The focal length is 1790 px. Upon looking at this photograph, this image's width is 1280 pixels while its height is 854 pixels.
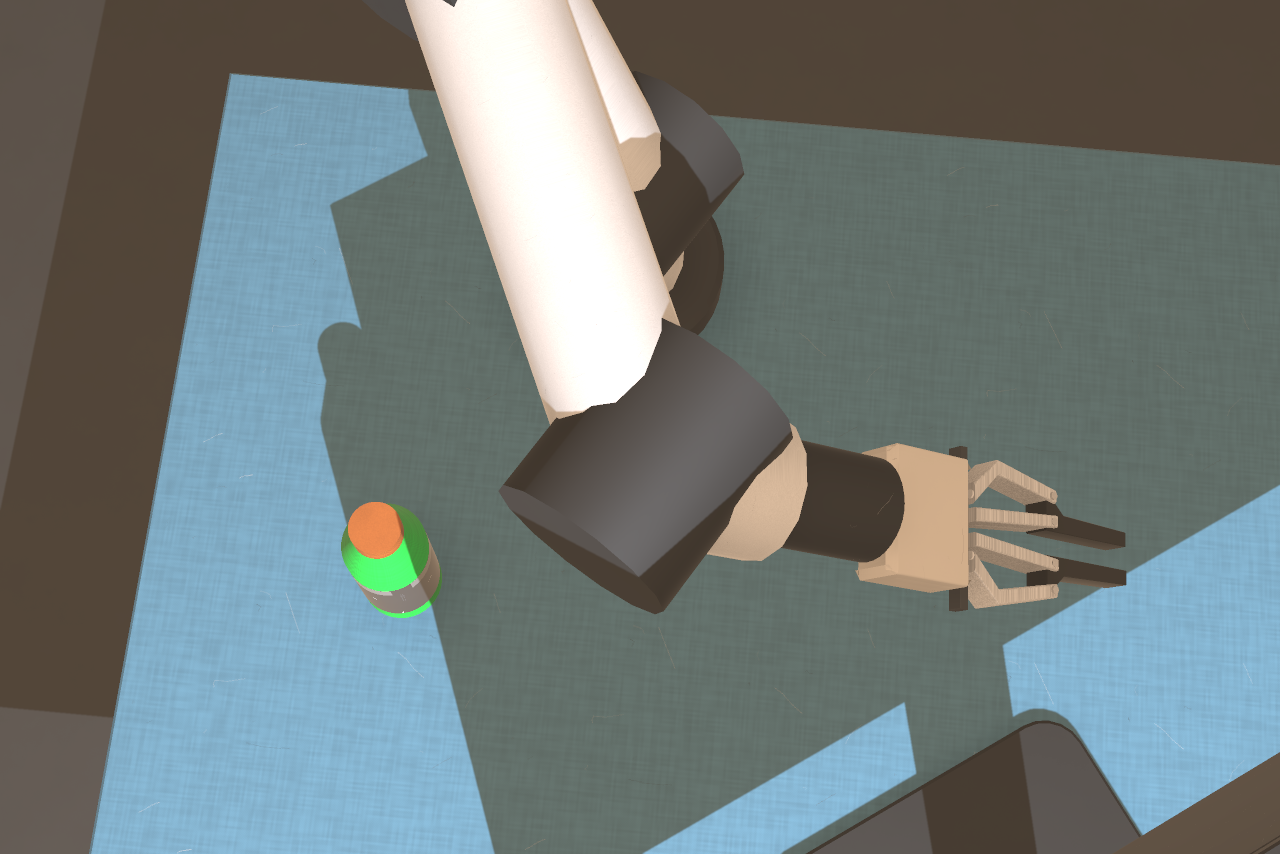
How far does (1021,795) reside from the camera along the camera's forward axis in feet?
3.55

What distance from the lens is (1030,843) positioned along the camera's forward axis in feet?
3.52

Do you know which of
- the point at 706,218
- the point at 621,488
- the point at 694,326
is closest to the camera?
the point at 621,488

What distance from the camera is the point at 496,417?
1.16 meters

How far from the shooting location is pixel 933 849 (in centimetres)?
107.2

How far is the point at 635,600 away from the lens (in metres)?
0.87

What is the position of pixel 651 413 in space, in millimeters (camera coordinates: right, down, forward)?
(5, -6, 826)

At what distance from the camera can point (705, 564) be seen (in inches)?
44.64

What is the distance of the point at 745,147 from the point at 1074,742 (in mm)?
449

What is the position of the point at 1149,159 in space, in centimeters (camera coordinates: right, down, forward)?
(34.8, -18.3, 122.1)

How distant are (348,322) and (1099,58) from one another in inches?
46.81

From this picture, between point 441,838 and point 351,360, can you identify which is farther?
point 351,360

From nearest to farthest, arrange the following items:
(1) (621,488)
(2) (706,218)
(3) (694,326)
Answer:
1. (1) (621,488)
2. (2) (706,218)
3. (3) (694,326)

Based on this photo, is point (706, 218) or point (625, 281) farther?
point (706, 218)

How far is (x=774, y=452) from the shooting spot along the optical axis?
0.86m

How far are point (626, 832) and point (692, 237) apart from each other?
361 millimetres

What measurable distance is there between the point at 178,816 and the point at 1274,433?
736 mm

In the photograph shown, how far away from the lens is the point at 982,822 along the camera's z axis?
107.7 cm

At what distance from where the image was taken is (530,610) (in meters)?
1.12

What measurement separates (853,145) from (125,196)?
105.7 cm

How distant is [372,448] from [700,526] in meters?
0.38

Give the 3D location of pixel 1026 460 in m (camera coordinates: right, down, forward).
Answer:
(0.250, 0.022, 1.156)
